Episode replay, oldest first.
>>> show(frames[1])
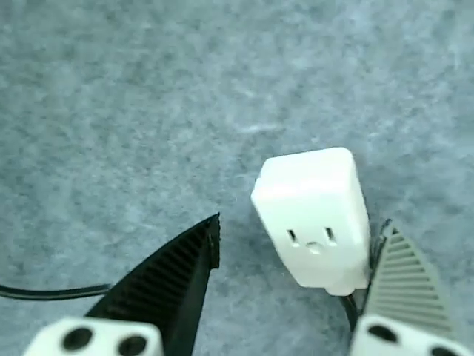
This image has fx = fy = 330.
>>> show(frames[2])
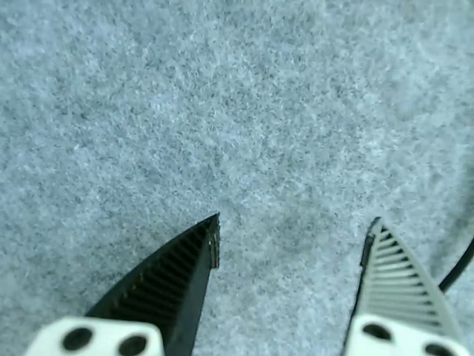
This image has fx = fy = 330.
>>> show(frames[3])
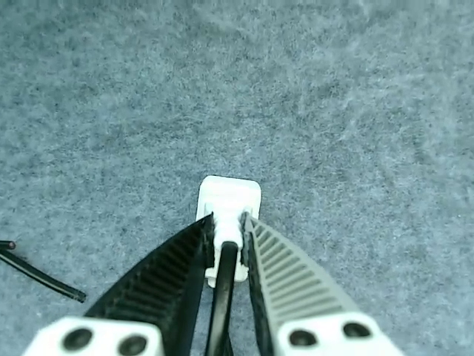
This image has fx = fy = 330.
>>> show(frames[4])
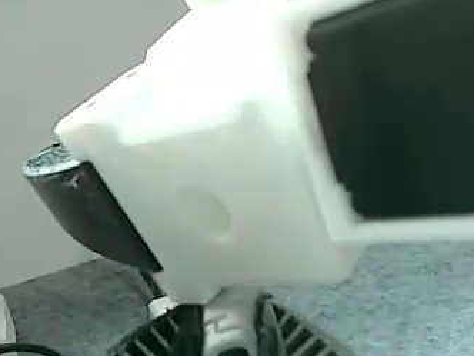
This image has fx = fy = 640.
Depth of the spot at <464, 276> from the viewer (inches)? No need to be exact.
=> 19 inches
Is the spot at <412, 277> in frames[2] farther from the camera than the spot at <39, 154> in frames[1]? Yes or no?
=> No
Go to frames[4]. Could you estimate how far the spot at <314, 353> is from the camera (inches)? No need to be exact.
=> 4 inches
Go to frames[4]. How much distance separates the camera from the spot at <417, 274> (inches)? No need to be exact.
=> 20 inches
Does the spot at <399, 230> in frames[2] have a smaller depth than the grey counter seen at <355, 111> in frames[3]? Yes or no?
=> Yes
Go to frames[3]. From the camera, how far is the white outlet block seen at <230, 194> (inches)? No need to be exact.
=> 6 inches
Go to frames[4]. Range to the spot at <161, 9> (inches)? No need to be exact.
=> 18 inches
